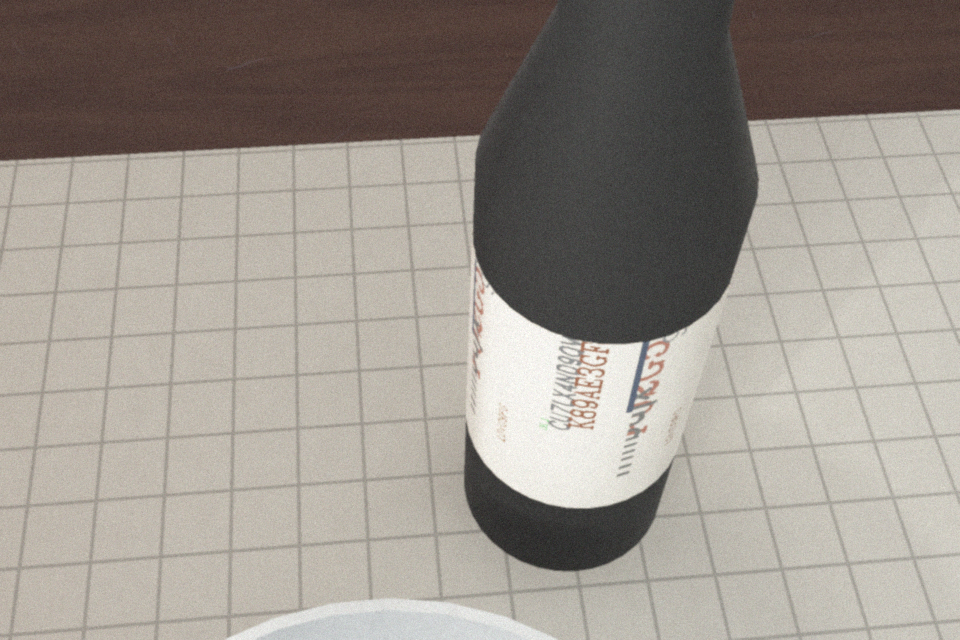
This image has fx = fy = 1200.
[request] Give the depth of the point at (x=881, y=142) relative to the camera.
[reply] approx. 45.4 cm
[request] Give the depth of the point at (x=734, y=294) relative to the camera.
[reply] approx. 41.0 cm
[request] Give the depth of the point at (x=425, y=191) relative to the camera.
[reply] approx. 43.3 cm
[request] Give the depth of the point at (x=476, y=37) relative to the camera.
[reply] approx. 72.7 cm
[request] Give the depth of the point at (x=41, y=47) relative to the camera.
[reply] approx. 69.9 cm
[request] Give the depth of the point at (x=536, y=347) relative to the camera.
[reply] approx. 26.4 cm
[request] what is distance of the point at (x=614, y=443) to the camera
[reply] approx. 29.0 cm
